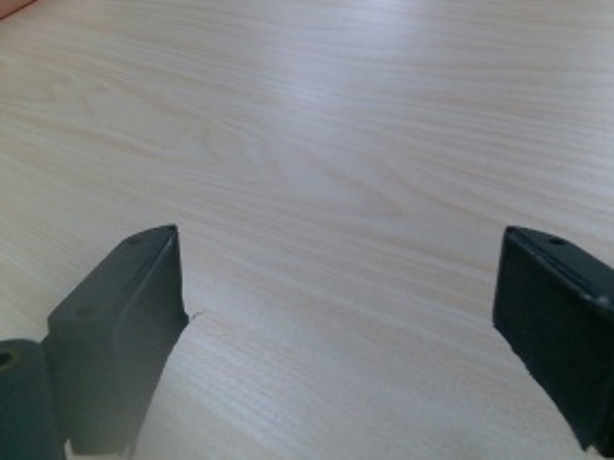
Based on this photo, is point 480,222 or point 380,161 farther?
point 380,161

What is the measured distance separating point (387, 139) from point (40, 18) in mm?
346

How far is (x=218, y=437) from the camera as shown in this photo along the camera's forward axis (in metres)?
0.148

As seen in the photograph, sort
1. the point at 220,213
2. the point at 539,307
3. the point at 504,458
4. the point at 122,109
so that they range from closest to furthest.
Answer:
1. the point at 539,307
2. the point at 504,458
3. the point at 220,213
4. the point at 122,109

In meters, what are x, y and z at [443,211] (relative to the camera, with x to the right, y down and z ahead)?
(0.056, -0.008, 0.196)

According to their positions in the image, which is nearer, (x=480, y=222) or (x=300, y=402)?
(x=300, y=402)

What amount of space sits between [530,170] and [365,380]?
0.119 m

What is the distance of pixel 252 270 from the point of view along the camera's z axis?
0.620 ft

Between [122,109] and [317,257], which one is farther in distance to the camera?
[122,109]

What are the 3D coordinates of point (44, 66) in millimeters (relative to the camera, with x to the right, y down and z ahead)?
(-190, -119, 334)

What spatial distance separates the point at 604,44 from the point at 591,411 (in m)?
0.253

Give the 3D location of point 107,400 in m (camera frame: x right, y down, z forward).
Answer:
(-0.029, 0.025, 0.069)

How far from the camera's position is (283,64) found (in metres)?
0.290

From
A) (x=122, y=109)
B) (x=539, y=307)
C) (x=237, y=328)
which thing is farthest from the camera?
(x=122, y=109)

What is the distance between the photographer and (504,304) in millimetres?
99

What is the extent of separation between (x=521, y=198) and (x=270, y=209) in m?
0.106

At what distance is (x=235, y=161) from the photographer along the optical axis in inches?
9.24

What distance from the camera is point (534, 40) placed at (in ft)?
0.883

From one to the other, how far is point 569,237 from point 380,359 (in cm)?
8.7

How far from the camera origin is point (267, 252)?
194mm

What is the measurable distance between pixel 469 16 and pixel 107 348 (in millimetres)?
306

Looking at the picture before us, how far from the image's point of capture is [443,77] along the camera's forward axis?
257 millimetres

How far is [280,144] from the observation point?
9.39 inches
